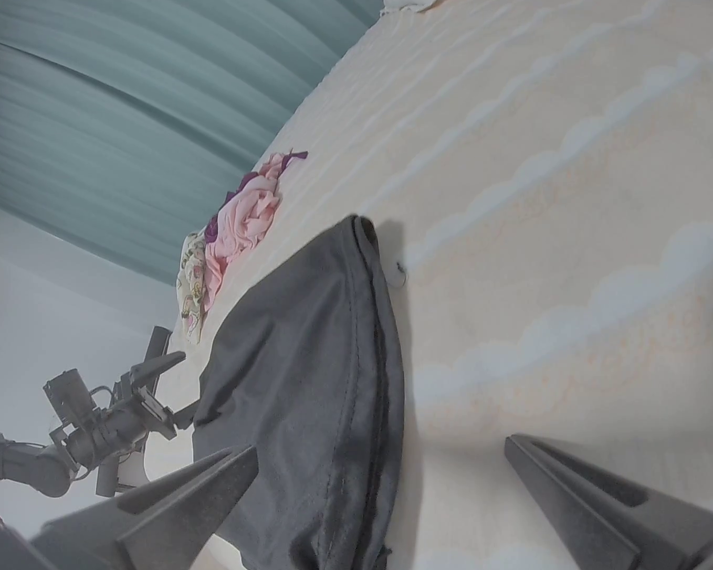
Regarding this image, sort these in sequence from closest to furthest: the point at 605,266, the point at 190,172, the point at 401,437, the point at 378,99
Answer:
the point at 605,266 → the point at 401,437 → the point at 378,99 → the point at 190,172

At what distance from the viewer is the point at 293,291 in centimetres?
19.9

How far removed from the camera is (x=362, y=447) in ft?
0.336

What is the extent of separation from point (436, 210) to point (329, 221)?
13.3cm

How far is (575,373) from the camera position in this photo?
0.224 ft

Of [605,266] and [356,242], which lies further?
[356,242]

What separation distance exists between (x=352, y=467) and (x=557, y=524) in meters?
0.079

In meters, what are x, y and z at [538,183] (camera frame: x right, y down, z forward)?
(0.083, -0.049, 0.107)

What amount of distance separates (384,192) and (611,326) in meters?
0.175

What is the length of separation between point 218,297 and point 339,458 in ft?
1.852

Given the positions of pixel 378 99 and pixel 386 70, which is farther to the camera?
pixel 386 70

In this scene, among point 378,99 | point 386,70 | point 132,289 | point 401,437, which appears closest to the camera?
point 401,437

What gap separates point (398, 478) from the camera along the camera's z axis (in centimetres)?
9.2

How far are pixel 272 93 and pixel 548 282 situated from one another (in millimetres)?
1694

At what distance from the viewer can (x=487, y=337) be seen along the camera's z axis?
0.326 feet

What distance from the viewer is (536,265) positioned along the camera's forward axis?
0.310 feet

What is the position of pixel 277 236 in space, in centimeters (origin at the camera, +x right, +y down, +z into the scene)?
(-11.3, -6.9, 38.3)

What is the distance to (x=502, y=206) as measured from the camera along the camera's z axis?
11.9 centimetres

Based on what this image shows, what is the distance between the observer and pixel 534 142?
11.7 centimetres

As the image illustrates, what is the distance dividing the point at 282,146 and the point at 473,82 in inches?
29.21

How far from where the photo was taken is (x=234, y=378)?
229 millimetres

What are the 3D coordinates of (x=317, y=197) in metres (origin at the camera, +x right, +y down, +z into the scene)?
(-0.046, -0.104, 0.318)

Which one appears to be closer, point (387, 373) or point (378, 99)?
point (387, 373)
